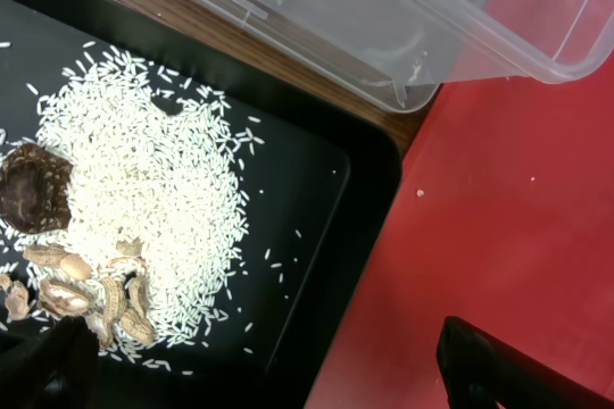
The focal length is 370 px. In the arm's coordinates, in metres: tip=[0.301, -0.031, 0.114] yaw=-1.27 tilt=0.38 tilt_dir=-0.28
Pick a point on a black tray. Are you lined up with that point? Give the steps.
Black tray: pixel (324, 168)
Spot straight below the gripper: (220, 235)
Offset right in the image ≈ 0.062 m
Offset up in the image ≈ 0.038 m
Image right, in the arm's axes = (cos(yaw), sin(yaw)) = (cos(-1.27), sin(-1.27)) = (0.296, -0.955)
Image up, in the arm's axes = (-sin(yaw), cos(yaw)) = (0.955, 0.296)
Move = offset right × image right + offset up × image up = 0.062 × (0.296, -0.955) + 0.038 × (0.955, 0.296) = (0.055, -0.048) m
Target = tip + move = (0.301, -0.031) + (0.055, -0.048) = (0.356, -0.079) m
Length of the move = √(0.055² + (-0.048)²) = 0.073 m
Lined up (within 0.02 m)? 0.073 ≥ 0.02, so no
